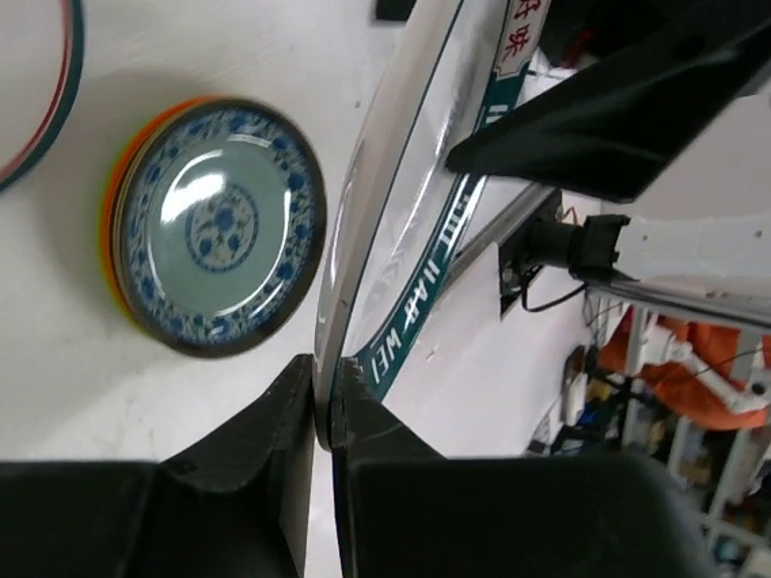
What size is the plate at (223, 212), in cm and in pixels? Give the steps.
Real span ≈ 14.5 cm
Edge pixels: (188, 352), (251, 102)
Apparent span = √((251 - 188)² + (352 - 102)²) = 258 px
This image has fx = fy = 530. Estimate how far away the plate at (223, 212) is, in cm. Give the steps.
Depth = focal length · real span / apparent span = 530 · 14.5 / 258 = 29.8 cm
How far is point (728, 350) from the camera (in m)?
1.419
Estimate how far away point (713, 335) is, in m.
1.452
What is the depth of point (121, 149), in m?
0.281
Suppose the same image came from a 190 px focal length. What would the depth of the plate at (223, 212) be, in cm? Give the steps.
Depth = focal length · real span / apparent span = 190 · 14.5 / 258 = 10.7 cm
